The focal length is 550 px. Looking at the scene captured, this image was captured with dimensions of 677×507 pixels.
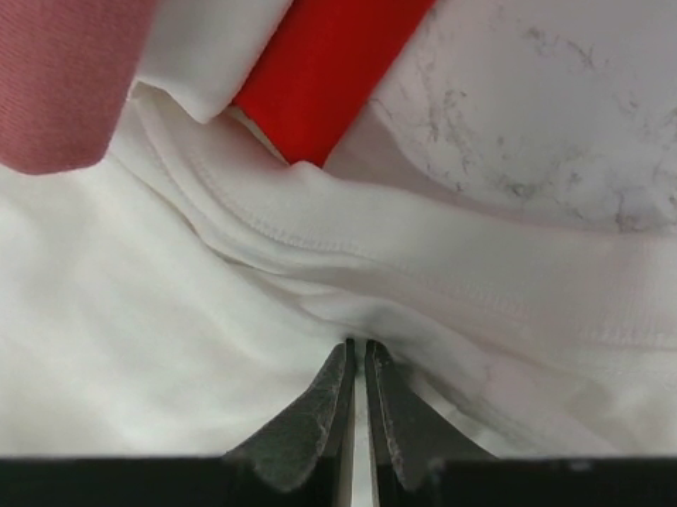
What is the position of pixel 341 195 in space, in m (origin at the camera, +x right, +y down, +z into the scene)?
(0.001, -0.014, 0.136)

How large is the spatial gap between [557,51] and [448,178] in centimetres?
3.6

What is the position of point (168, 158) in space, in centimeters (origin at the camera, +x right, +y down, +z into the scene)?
(-4.3, -2.4, 14.3)

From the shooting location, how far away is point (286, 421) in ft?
0.305

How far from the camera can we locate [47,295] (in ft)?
0.605

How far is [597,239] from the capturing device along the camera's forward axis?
11.8cm

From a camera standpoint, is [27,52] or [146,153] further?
[146,153]

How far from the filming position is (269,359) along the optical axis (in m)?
0.158

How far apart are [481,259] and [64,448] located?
171 millimetres

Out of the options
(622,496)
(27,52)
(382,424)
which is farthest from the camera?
(382,424)

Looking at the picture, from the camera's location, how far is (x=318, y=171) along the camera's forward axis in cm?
13.5

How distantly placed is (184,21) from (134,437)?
143 millimetres

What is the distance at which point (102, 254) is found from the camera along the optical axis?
0.173m

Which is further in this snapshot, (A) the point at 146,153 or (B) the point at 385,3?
(A) the point at 146,153

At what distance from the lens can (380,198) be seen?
13.4 centimetres

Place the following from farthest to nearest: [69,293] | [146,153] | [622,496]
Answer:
1. [69,293]
2. [146,153]
3. [622,496]

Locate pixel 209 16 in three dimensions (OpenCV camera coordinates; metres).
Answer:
(-0.023, -0.043, 0.104)

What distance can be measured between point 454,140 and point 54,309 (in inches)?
5.52

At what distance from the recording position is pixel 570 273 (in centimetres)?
12.1

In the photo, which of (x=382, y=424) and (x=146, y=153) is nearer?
(x=382, y=424)

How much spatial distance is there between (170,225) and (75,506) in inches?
5.10

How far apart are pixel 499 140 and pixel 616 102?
0.025 metres

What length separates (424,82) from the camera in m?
0.129
